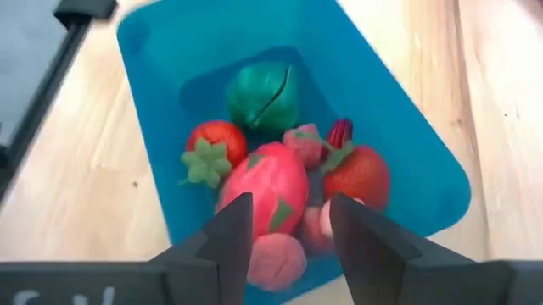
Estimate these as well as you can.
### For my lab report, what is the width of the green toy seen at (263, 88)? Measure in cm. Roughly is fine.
About 5 centimeters.

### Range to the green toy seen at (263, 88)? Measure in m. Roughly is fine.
About 0.17 meters.

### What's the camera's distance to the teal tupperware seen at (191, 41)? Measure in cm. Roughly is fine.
About 20 centimeters.

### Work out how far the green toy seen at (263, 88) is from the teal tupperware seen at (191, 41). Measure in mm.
About 75 millimeters.

